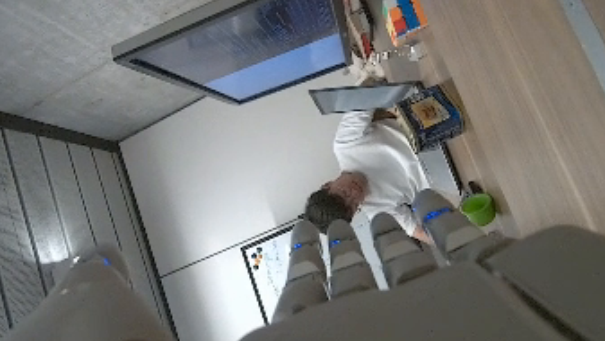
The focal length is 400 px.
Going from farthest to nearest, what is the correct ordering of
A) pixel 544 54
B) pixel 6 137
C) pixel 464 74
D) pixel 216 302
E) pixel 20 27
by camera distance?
pixel 216 302 → pixel 6 137 → pixel 20 27 → pixel 464 74 → pixel 544 54

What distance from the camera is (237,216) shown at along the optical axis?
2.389 meters

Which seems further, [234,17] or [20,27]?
[20,27]

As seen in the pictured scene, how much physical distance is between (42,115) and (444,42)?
2.046 m

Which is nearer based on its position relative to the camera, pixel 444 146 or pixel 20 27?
pixel 444 146

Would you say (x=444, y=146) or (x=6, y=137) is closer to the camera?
(x=444, y=146)

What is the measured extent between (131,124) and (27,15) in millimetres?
1152

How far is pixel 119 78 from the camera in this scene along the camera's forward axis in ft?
6.283

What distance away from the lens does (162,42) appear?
0.623 metres

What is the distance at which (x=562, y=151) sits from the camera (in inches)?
13.09

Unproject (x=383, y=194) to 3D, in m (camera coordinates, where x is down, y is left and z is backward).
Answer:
(0.098, -0.327, -1.701)

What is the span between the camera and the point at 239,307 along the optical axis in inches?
90.81

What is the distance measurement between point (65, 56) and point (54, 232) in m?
0.748

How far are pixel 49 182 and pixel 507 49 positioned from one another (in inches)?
81.71

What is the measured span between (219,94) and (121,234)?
155.4cm

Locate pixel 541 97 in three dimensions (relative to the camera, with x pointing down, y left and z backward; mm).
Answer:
(-51, -183, -334)

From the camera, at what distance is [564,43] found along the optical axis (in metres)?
0.280

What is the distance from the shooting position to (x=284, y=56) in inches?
36.18

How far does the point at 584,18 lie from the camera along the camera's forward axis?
25.2 centimetres

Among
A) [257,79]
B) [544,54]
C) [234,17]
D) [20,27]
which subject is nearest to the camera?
[544,54]

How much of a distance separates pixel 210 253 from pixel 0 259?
3.712 ft

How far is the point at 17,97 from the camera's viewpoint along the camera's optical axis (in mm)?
1687

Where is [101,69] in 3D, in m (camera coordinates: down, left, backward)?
(-0.428, 0.936, -1.778)
